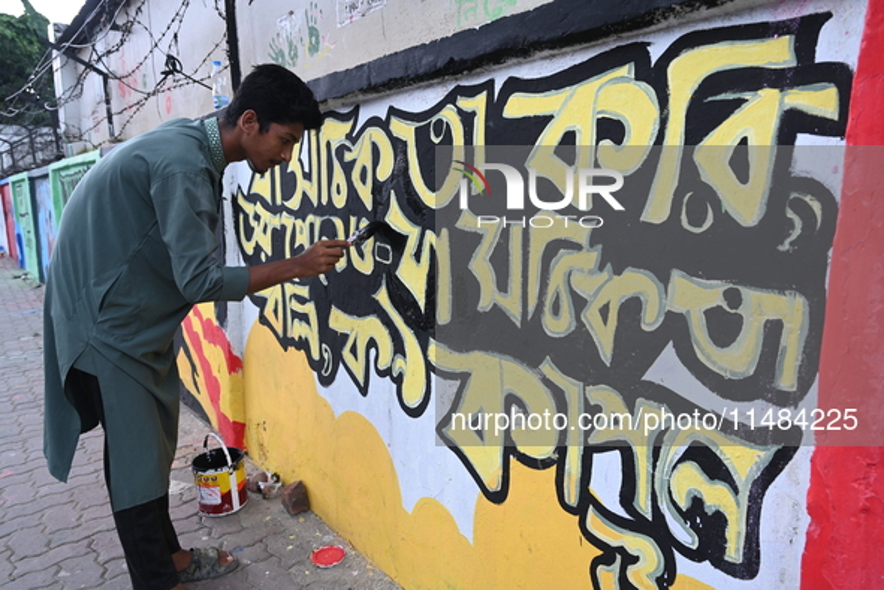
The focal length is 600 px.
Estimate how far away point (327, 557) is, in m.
3.00
